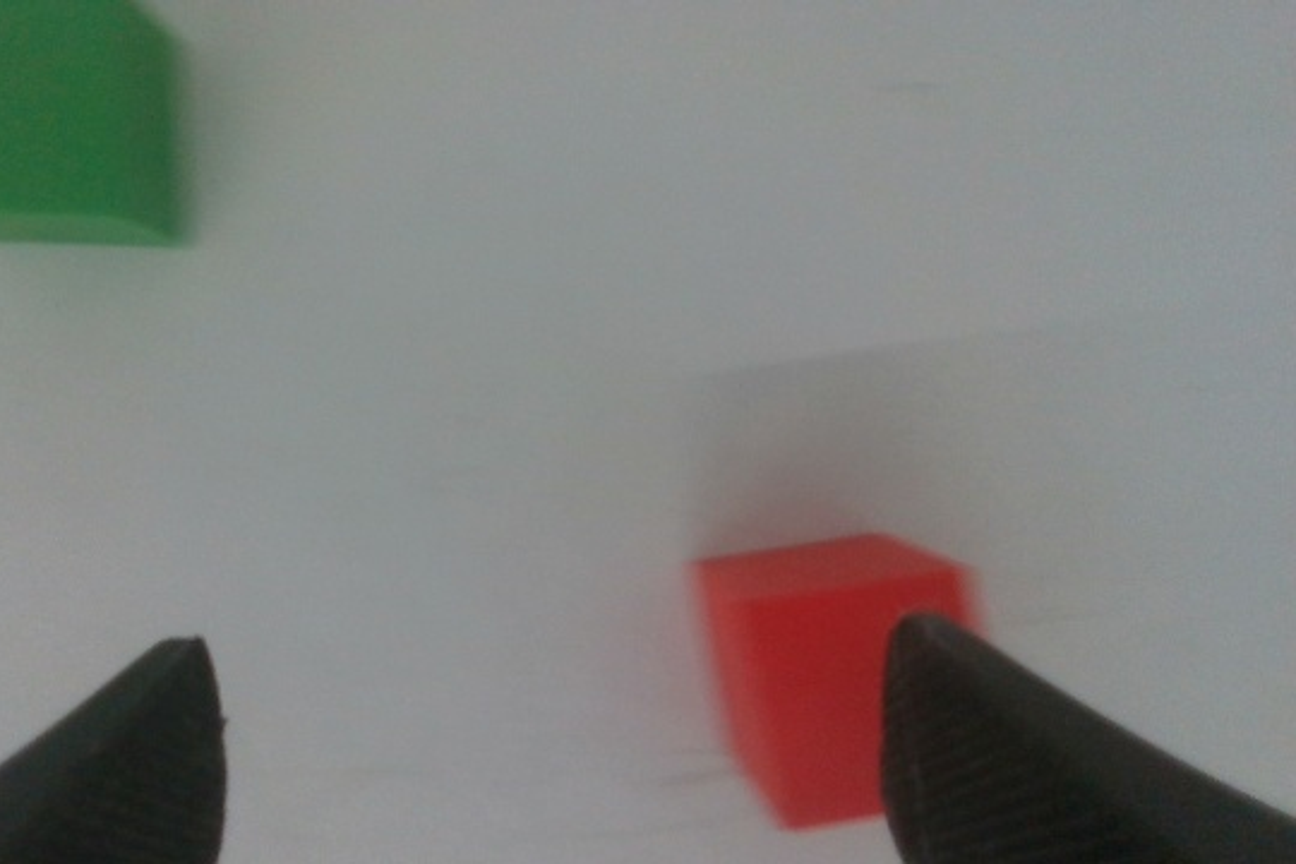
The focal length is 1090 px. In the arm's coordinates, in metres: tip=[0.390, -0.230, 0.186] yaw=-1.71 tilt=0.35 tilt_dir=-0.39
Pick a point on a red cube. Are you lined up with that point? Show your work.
Red cube: pixel (807, 603)
Where the gripper would land: (494, 543)
Gap right in the picture ~ 0.059 m
Gap up in the picture ~ -0.008 m
Picture right, in the arm's axes = (cos(yaw), sin(yaw)) = (cos(-1.71), sin(-1.71)) = (-0.139, -0.990)
Picture up, in the arm's axes = (-sin(yaw), cos(yaw)) = (0.990, -0.139)
Move = gap right * picture right + gap up * picture up = 0.059 * (-0.139, -0.990) + (-0.008) * (0.990, -0.139) = (-0.016, -0.057) m
Target = tip + move = (0.390, -0.230) + (-0.016, -0.057) = (0.374, -0.287) m
Length of the move = sqrt((-0.016)**2 + (-0.057)**2) = 0.059 m
Lined up (within 0.02 m)? 0.059 >= 0.02, so no
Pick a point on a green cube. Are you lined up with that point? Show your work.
Green cube: pixel (18, 130)
Where the gripper would land: (494, 543)
Gap right in the picture ~ -0.094 m
Gap up in the picture ~ 0.092 m
Picture right, in the arm's axes = (cos(yaw), sin(yaw)) = (cos(-1.71), sin(-1.71)) = (-0.139, -0.990)
Picture up, in the arm's axes = (-sin(yaw), cos(yaw)) = (0.990, -0.139)
Move = gap right * picture right + gap up * picture up = -0.094 * (-0.139, -0.990) + 0.092 * (0.990, -0.139) = (0.104, 0.080) m
Target = tip + move = (0.390, -0.230) + (0.104, 0.080) = (0.494, -0.150) m
Length of the move = sqrt(0.104**2 + 0.080**2) = 0.131 m
Lined up (within 0.02 m)? 0.131 >= 0.02, so no
